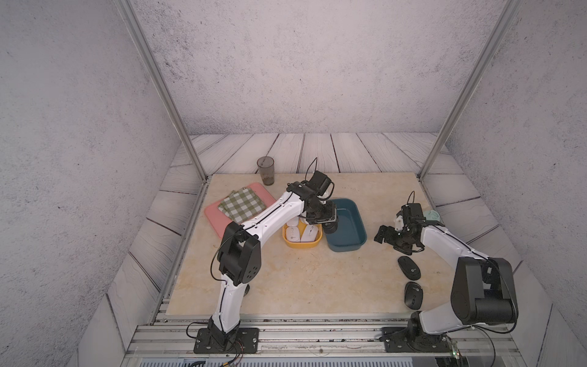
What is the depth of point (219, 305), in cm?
61.0
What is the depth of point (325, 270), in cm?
90.2
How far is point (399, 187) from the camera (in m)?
1.20
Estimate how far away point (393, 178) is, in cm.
124.2
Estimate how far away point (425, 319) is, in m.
0.63
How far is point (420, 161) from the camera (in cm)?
120.9
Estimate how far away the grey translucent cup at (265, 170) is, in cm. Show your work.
Physical size ≈ 15.0 cm
Endpoints: (265, 156), (265, 185)
Size in the image = 185 − 156 = 29 px
Focal length ≈ 230 px
Distance from the camera = focal length × physical size / size in the image = 230 × 15.0 / 29 = 119.0 cm
